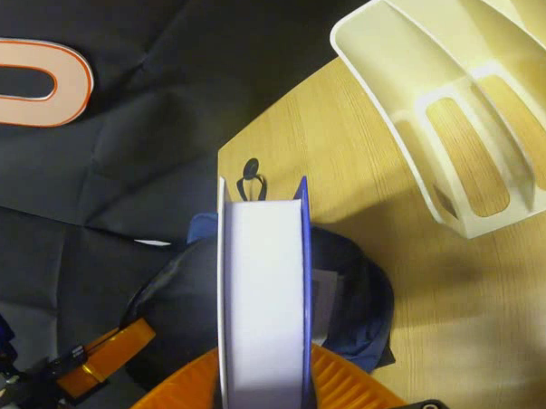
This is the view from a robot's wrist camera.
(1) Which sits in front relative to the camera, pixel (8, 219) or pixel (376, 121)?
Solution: Pixel (376, 121)
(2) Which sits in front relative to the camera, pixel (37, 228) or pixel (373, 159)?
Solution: Pixel (373, 159)
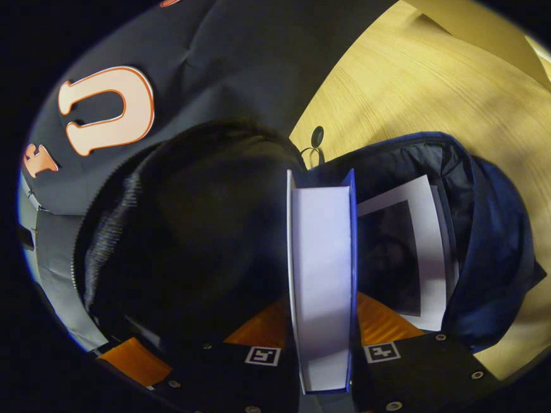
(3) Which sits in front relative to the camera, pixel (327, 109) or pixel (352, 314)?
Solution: Pixel (352, 314)
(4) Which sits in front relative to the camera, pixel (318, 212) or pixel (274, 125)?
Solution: Pixel (318, 212)
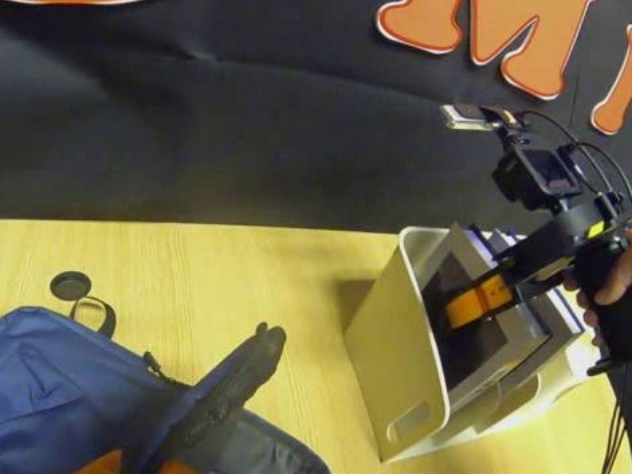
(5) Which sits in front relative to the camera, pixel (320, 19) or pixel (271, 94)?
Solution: Pixel (320, 19)
